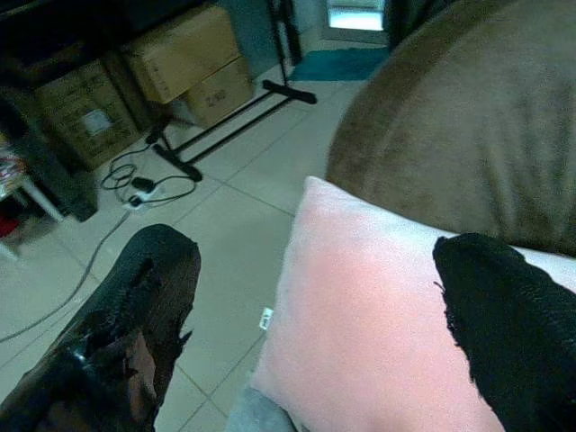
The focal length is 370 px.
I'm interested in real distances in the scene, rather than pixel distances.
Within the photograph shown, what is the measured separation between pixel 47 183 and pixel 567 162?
1484 millimetres

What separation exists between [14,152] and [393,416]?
1.424 meters

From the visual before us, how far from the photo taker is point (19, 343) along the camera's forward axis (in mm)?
1078

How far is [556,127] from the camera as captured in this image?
1.394 ft

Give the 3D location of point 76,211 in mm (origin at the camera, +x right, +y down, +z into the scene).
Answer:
(-819, -3, 1398)

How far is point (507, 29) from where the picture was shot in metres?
0.408

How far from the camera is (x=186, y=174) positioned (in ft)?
4.884

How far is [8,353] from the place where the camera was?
106.3 cm

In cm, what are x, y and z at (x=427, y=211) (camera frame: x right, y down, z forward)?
(17.1, -0.1, 45.0)

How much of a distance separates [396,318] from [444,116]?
242 mm

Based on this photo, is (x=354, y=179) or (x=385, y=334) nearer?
(x=385, y=334)

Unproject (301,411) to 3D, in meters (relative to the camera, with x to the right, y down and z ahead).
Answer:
(0.013, 0.201, 0.366)

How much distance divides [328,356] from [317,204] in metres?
0.165

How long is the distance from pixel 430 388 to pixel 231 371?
70.7 cm

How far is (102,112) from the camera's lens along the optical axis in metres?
1.616

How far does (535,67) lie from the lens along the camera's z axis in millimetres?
407

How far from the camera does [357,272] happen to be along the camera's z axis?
35.2 centimetres

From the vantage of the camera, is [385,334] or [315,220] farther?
[315,220]

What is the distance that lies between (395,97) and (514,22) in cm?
15.2

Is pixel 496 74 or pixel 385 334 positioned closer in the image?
pixel 385 334

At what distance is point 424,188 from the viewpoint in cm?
43.6
